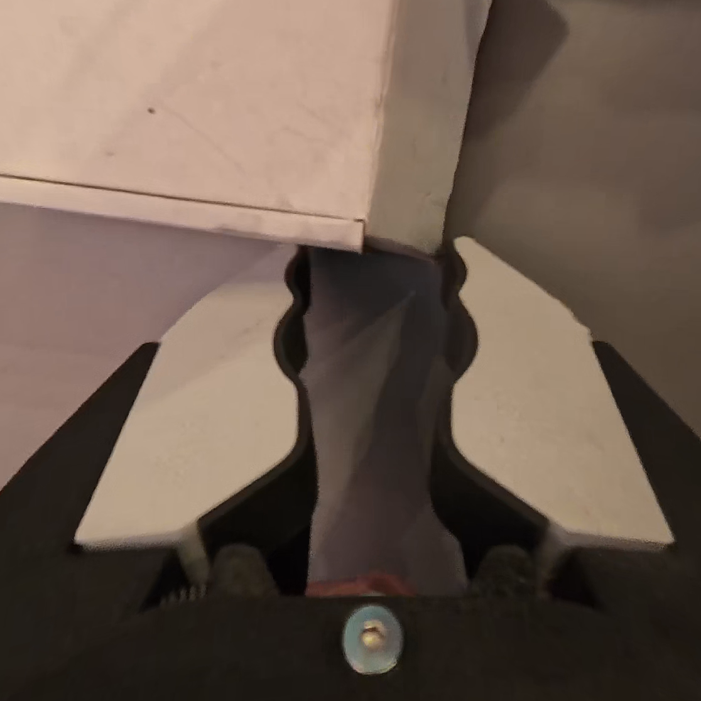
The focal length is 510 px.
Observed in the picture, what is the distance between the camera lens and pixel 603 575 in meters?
0.060

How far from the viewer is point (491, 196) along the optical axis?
0.459 feet

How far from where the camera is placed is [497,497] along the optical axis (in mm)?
68

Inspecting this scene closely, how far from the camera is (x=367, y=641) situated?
0.182 feet

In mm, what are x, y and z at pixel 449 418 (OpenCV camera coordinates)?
(15, 10, 78)

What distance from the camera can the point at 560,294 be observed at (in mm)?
142

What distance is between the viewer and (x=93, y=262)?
15.6 centimetres

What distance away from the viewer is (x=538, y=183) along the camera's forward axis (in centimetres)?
13.8

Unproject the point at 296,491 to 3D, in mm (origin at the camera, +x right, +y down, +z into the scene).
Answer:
(-7, 19, 75)

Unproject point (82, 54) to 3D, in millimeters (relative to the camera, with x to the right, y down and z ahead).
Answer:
(-49, -55, 90)

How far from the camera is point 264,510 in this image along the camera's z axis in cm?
7.2

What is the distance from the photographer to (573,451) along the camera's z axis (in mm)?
72
